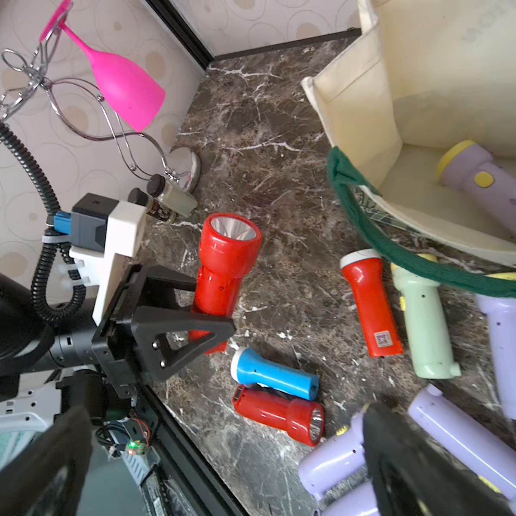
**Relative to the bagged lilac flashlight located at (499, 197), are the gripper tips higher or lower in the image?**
lower

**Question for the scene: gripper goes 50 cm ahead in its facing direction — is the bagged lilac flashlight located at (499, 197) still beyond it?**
no

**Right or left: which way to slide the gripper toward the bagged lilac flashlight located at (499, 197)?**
right

